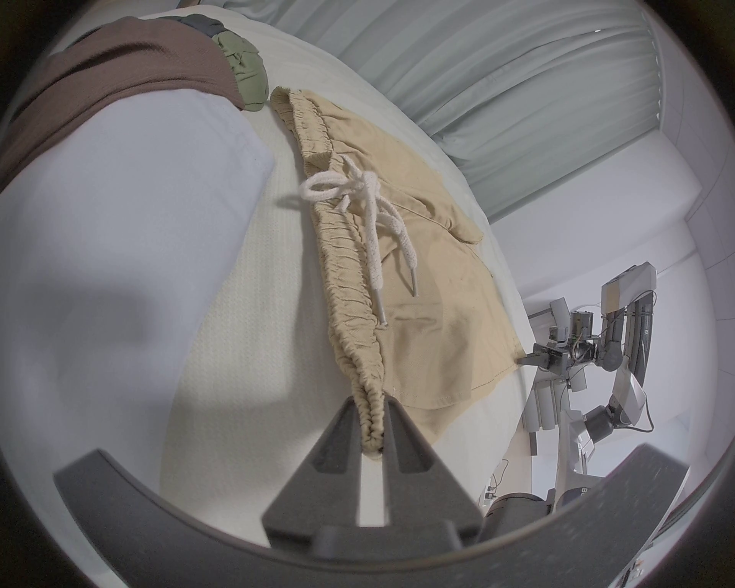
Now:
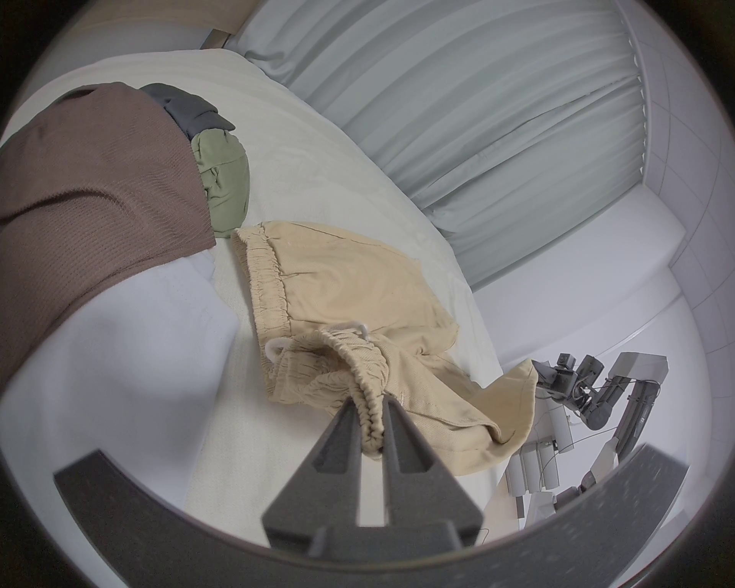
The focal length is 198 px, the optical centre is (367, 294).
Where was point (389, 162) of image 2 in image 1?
[392, 88]
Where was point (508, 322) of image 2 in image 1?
[524, 256]
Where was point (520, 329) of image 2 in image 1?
[536, 263]
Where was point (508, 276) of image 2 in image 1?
[523, 208]
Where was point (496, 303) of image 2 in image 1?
[512, 237]
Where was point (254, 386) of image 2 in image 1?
[295, 219]
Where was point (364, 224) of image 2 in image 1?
[379, 127]
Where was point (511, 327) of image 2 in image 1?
[527, 261]
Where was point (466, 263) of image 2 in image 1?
[480, 194]
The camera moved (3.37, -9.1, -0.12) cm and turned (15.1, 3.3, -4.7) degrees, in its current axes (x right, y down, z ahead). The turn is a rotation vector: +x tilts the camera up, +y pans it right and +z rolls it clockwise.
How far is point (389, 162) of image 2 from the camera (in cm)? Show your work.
Same point in image 1: (392, 88)
Lens distortion: too large to triangulate
Estimated depth ~ 102.4 cm
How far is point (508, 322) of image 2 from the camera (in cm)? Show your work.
Same point in image 1: (524, 256)
Lens distortion: too large to triangulate
Estimated depth ~ 180.7 cm
